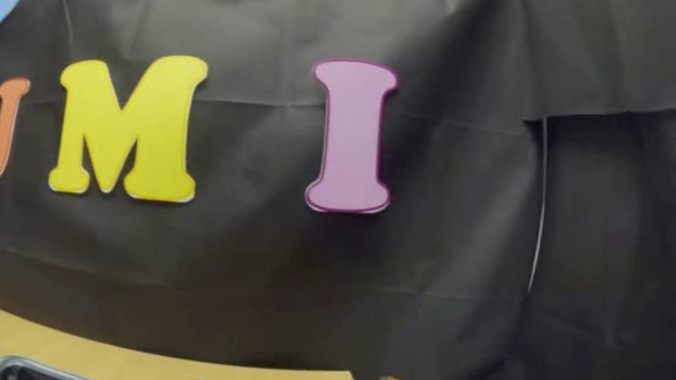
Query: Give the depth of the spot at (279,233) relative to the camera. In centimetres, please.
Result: 82.0 cm.
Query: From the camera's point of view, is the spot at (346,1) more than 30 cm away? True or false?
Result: True.
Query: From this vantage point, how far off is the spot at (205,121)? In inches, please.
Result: 31.3 in.
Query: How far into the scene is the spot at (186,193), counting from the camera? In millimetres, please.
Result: 804 mm.
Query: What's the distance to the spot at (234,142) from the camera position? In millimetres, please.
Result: 801 mm.
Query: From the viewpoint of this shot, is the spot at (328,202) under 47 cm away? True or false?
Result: False.
